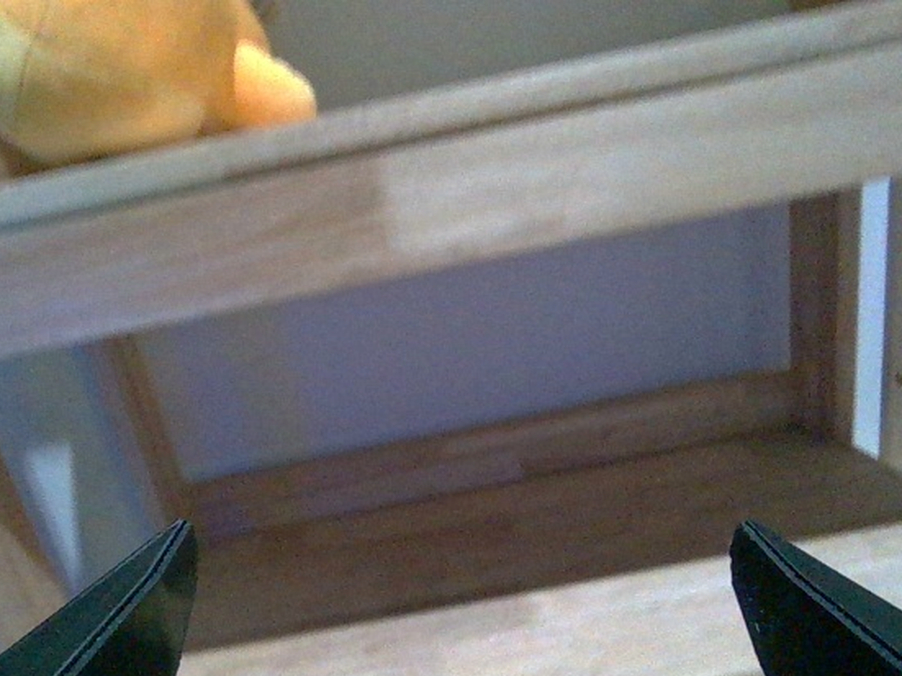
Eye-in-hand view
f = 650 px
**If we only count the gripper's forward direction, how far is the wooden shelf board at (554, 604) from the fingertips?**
23.6 centimeters

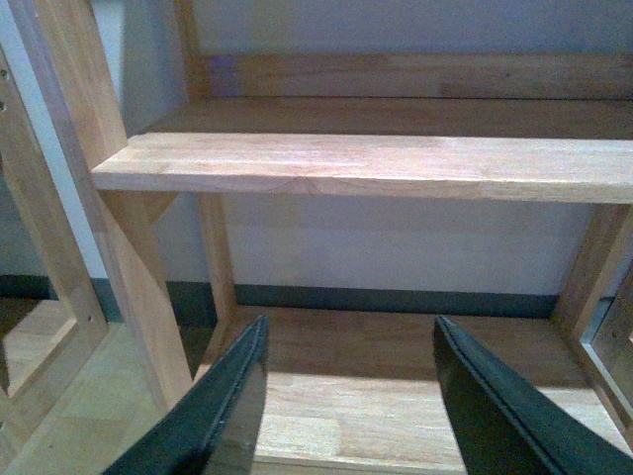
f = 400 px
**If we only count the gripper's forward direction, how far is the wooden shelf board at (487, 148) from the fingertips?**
26.7 centimeters

